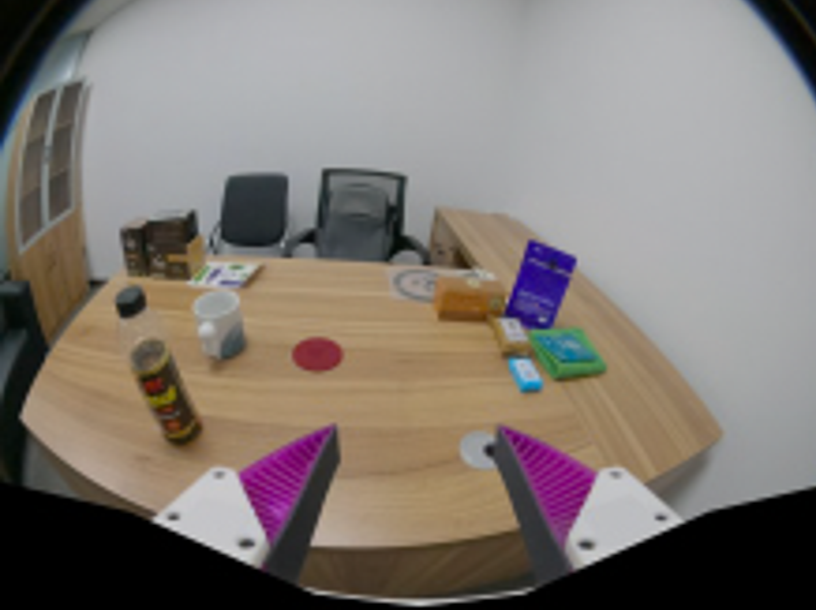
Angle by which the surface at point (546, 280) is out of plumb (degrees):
10
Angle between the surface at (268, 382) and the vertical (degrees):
90
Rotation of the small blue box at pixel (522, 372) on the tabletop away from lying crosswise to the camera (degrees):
89
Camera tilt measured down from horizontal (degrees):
31
